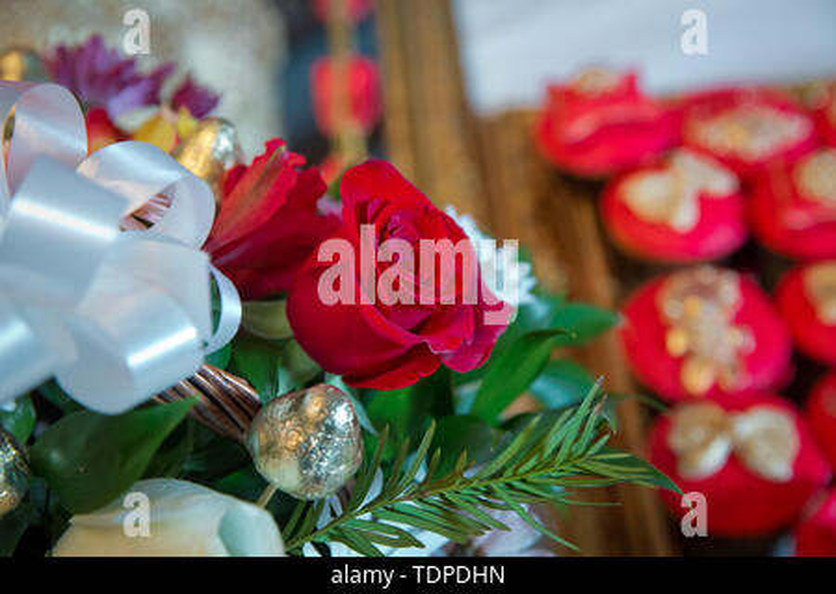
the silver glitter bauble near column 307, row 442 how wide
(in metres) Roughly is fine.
0.03
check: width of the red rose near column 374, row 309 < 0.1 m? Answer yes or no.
Yes.
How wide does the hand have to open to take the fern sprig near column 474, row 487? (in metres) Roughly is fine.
0.03
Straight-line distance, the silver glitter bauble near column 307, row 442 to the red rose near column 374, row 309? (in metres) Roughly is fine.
0.04
